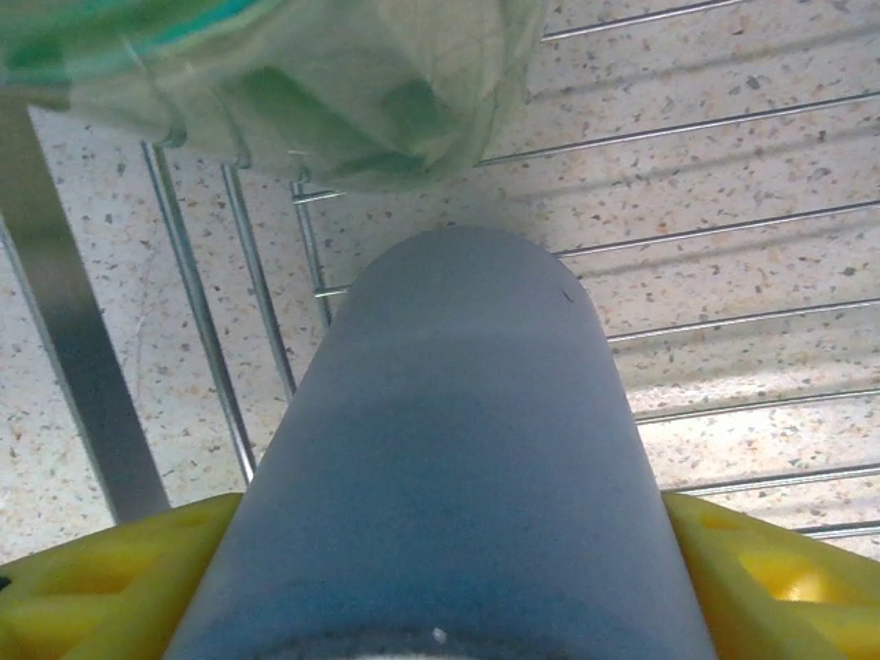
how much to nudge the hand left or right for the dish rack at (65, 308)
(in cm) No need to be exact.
6 to the left
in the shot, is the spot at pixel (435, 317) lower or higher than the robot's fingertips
higher
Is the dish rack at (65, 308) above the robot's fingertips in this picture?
yes
